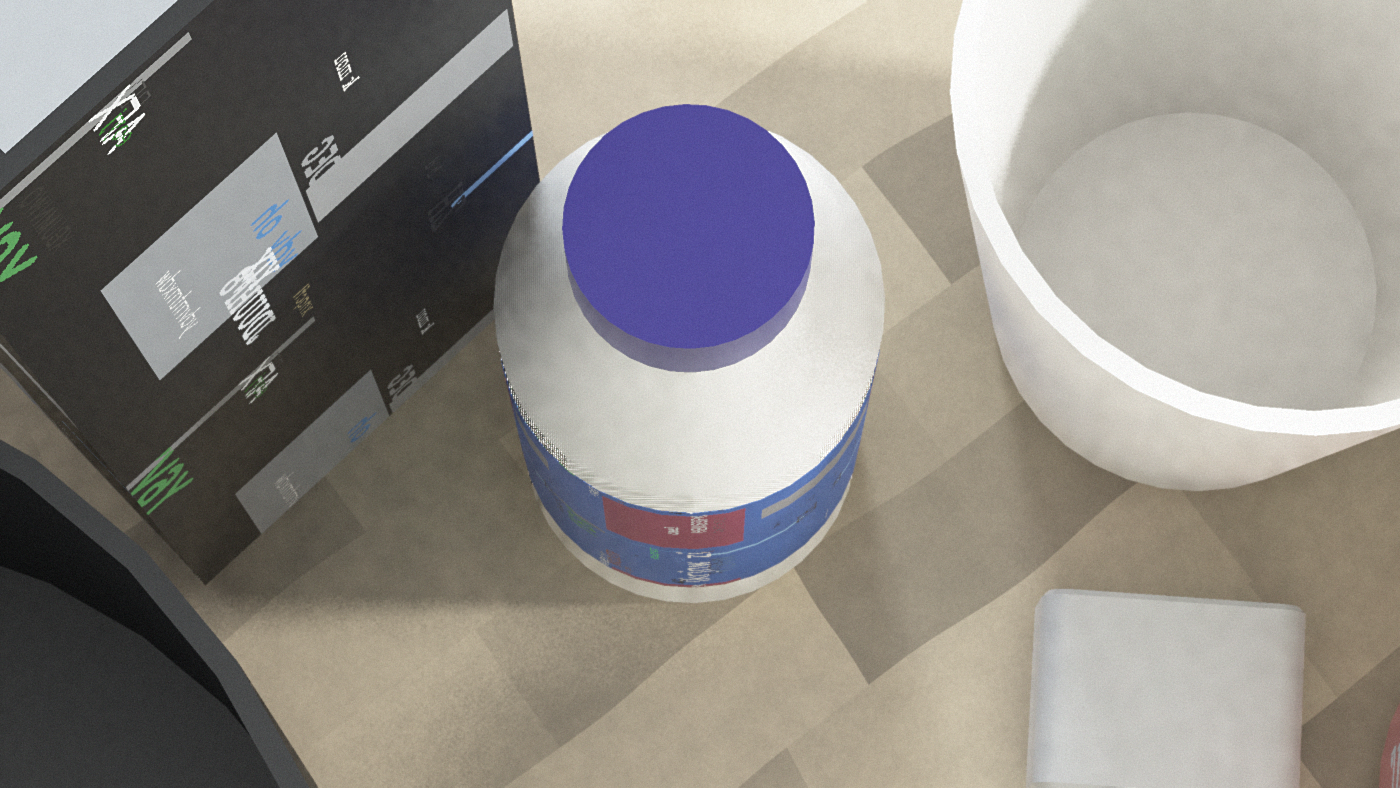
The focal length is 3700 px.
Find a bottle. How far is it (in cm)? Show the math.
Position in the image: (689, 351)
Opposite edges: (494, 312), (870, 392)
Size in pixels = √((870 - 494)² + (392 - 312)²) = 384 px
Actual size ≈ 4.9 cm
Depth = focal length · actual size / size in pixels = 3700 · 4.9 / 384 = 47.2 cm
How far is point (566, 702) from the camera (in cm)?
55.4
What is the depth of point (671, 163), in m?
0.440
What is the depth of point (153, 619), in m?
0.493
